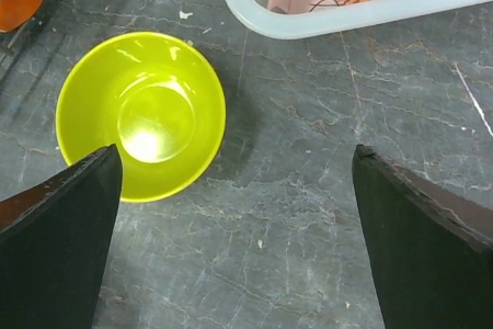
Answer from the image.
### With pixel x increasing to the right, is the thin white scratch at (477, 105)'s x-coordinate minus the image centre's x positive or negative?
positive

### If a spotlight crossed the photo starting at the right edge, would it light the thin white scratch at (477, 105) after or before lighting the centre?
before

